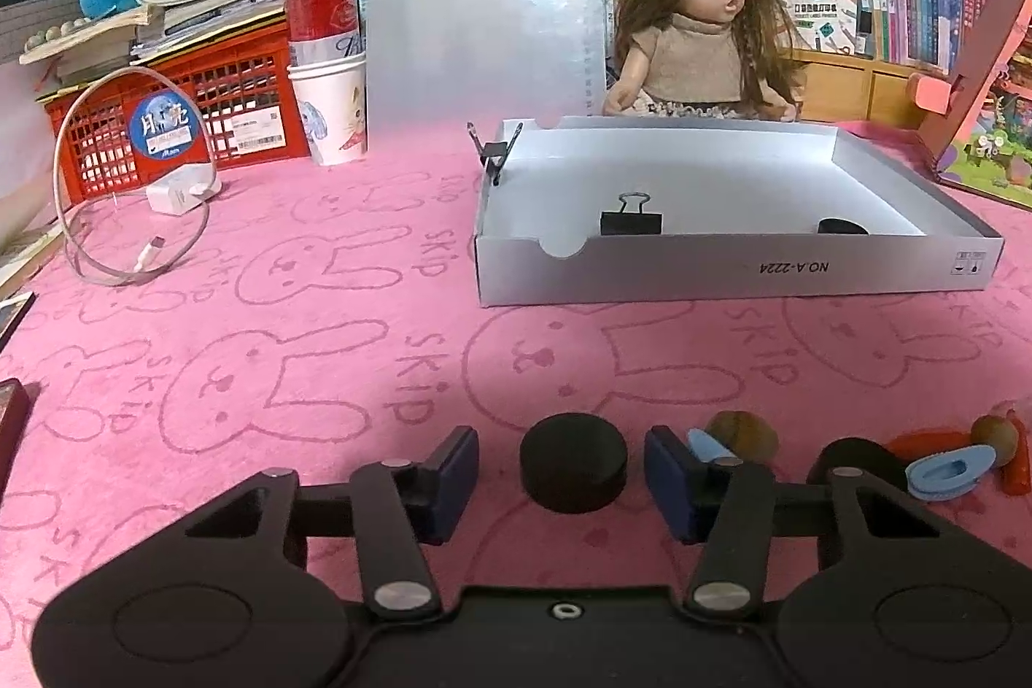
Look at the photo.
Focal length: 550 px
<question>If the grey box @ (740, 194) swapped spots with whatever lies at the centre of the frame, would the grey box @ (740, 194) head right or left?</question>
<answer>left</answer>
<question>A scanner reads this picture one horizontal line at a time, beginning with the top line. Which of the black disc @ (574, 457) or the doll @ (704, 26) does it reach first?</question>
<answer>the doll</answer>
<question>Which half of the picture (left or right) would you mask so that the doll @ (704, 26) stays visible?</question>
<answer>left</answer>
